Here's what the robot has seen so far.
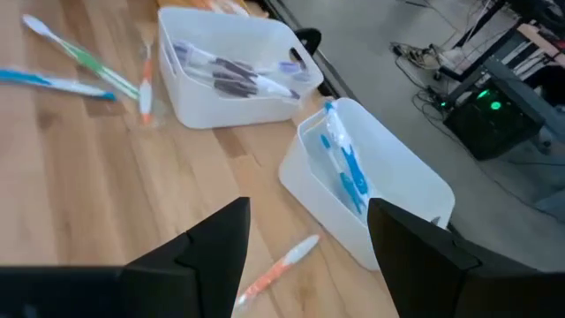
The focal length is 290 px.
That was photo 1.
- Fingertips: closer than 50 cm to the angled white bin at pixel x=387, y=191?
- Yes
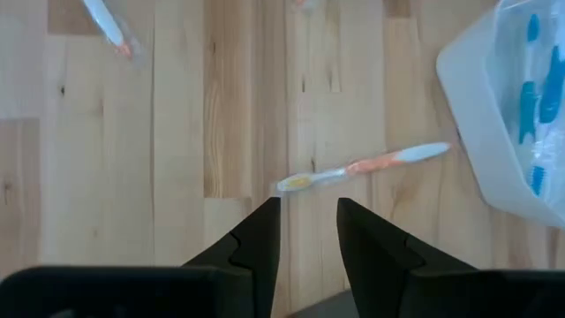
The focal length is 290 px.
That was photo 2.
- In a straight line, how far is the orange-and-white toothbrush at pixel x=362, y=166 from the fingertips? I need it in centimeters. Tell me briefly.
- 18.0 cm, roughly.
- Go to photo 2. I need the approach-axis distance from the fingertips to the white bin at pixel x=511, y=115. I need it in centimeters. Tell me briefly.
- 18.5 cm along the approach axis.
